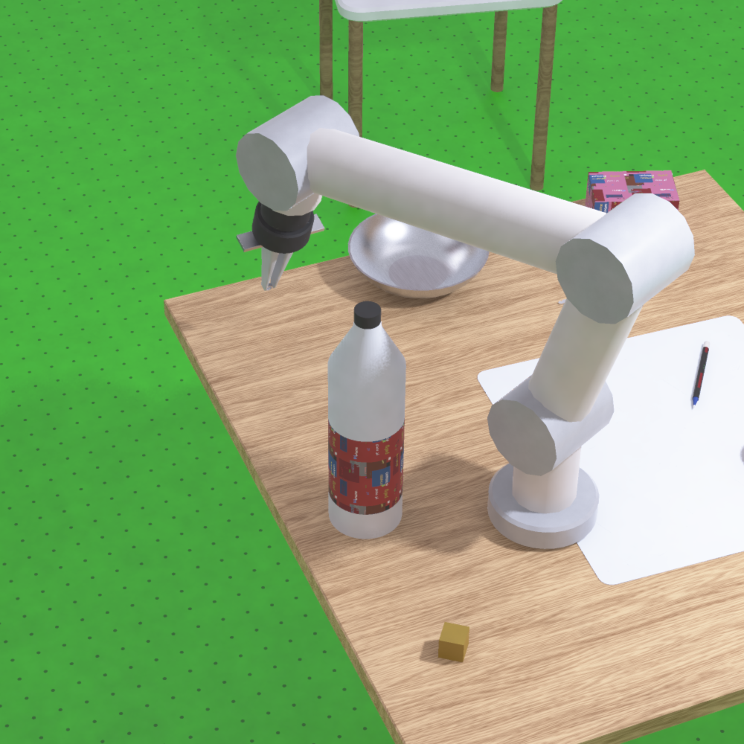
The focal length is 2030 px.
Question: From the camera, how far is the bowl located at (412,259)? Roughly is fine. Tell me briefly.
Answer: 2.8m or so.

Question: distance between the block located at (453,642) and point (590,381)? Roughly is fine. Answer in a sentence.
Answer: My estimate is 0.3m.

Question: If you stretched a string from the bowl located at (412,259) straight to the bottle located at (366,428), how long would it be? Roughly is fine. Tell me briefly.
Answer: roughly 0.6m

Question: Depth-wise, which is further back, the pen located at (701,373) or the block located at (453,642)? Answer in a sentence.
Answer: The pen, it's more distant.

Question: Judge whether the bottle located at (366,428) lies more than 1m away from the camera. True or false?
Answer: True

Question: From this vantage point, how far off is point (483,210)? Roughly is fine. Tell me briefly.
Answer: 2.2m from the camera.

